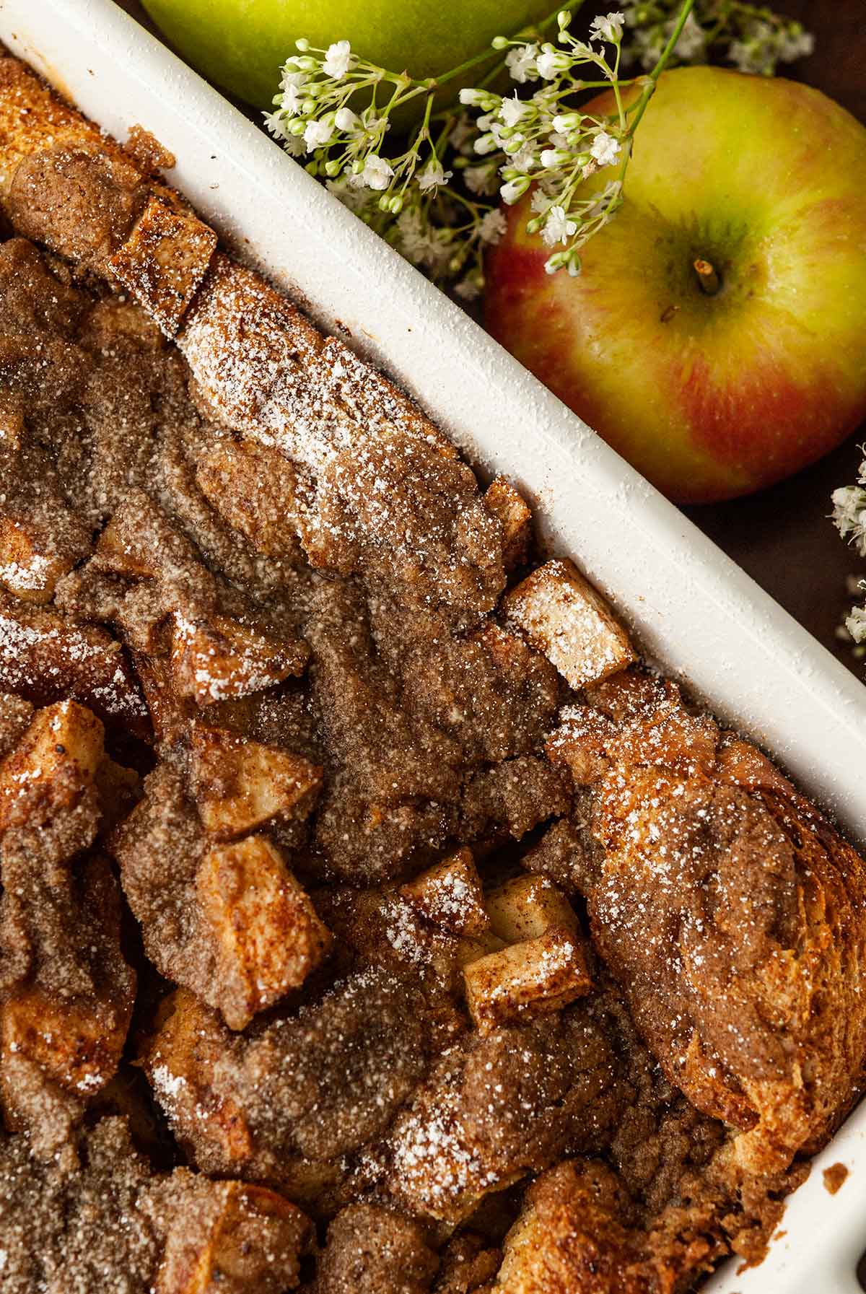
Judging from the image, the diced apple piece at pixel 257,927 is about 1.1 inches long.
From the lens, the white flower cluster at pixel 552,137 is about 14.1 inches away.
